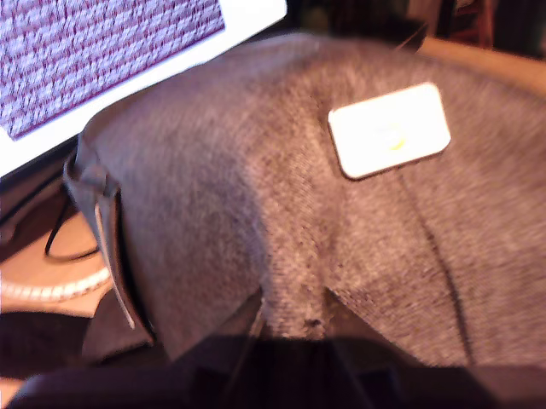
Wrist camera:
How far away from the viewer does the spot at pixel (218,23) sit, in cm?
Depth: 46.8 centimetres.

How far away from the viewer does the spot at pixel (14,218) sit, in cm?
Depth: 47.5 centimetres.

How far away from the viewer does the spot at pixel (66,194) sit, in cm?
Depth: 52.0 centimetres.

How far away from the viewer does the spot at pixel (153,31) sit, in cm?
Depth: 41.4 centimetres.

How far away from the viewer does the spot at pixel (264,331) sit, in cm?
Depth: 10.5 centimetres.

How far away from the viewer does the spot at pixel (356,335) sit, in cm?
Depth: 9.2 centimetres.

